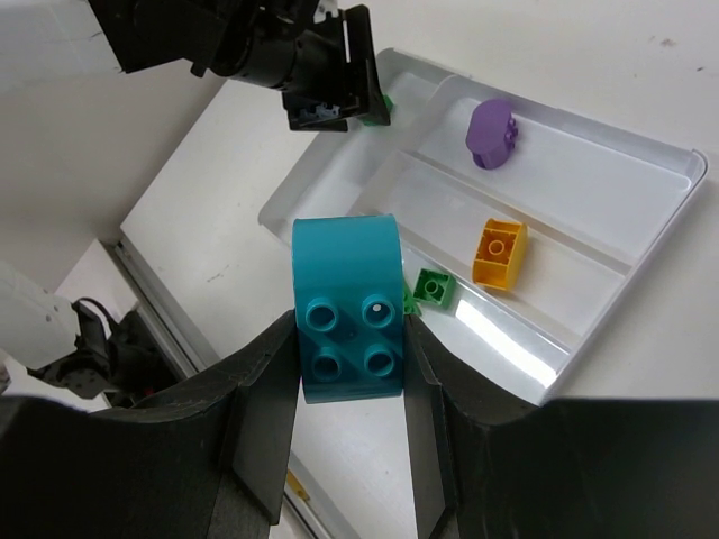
### To put the orange lego at column 499, row 254 at the image centre by sliding the object itself, should it move left or right?
Left.

### If a wiper moved rightward across the whole photo, which would it pass later, the orange lego at column 499, row 254 or the cyan lego at column 346, row 294?
The orange lego.

